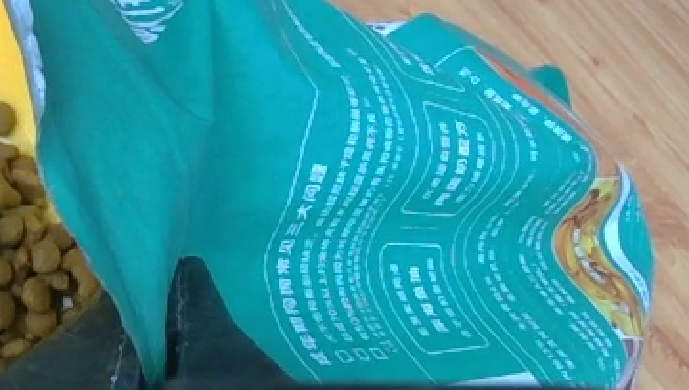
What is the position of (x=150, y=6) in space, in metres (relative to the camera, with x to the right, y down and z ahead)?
(-0.038, -0.036, 0.154)

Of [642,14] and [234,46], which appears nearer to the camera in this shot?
[234,46]

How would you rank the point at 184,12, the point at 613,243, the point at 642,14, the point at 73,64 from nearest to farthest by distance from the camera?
1. the point at 73,64
2. the point at 184,12
3. the point at 613,243
4. the point at 642,14

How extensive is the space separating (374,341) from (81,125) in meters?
0.080

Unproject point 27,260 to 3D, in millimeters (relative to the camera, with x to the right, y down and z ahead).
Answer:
(-59, 13, 147)

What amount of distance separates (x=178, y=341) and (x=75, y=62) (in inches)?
1.89

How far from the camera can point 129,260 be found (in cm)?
10.8

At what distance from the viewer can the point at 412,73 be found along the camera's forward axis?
19.0cm

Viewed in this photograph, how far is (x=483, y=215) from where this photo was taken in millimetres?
199

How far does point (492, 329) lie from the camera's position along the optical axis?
188mm

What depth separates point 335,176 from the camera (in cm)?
17.3

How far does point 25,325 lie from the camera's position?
14.4 centimetres

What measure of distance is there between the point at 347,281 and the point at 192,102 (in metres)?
0.051

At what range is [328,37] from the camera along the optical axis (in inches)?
6.99

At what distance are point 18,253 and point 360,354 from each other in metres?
0.069

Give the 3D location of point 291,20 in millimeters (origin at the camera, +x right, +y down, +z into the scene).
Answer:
(-11, -37, 172)

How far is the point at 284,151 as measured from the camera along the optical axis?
0.166 m

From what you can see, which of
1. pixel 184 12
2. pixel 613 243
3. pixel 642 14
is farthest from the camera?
pixel 642 14

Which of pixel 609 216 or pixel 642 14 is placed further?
pixel 642 14

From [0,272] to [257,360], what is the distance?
0.072m

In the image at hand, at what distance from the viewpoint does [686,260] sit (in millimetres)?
534
